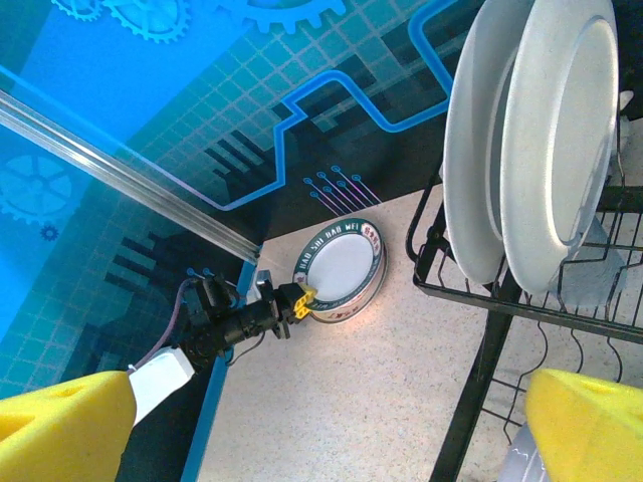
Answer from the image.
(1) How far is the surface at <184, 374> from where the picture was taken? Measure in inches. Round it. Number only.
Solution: 23
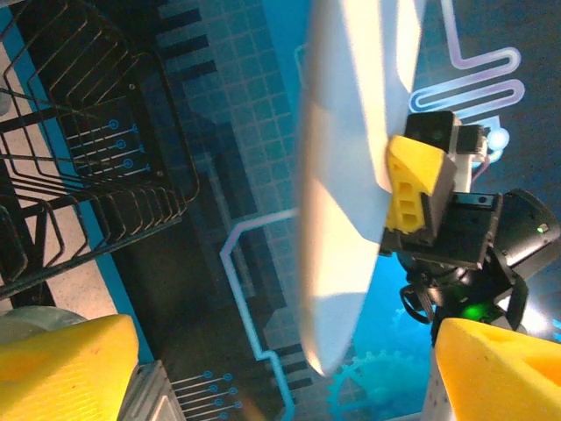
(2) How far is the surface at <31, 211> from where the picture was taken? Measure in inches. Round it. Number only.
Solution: 15
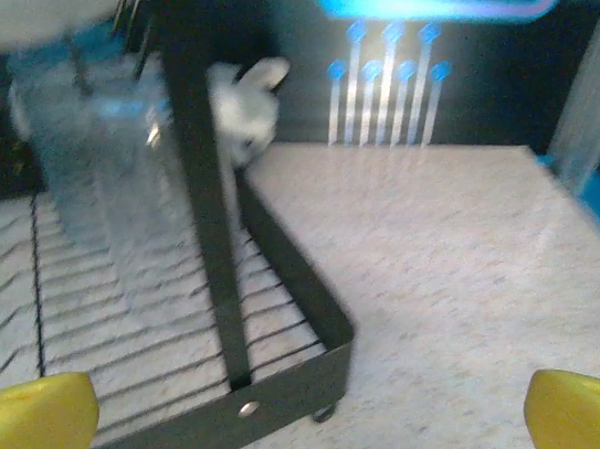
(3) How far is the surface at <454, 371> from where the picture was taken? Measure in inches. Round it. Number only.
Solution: 11
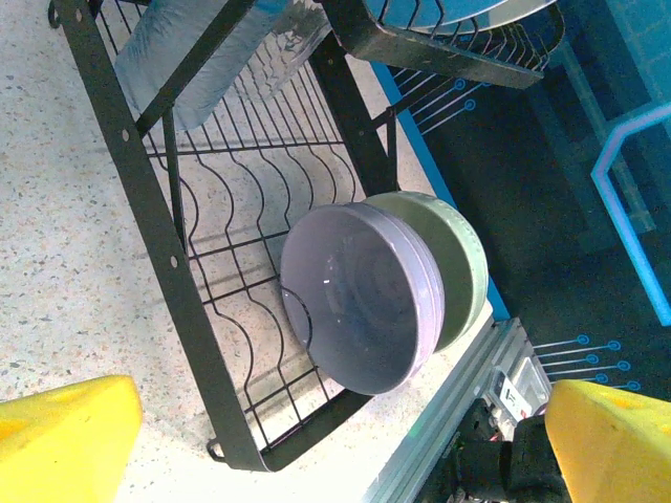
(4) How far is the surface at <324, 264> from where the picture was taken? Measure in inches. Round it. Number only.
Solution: 15
